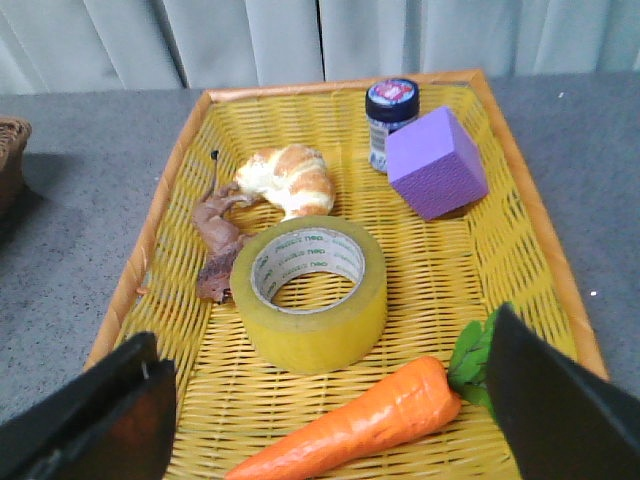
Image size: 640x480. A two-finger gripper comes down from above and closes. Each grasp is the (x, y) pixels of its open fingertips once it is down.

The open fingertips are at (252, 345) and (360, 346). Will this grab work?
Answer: No

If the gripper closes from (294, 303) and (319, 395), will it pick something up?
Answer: Yes

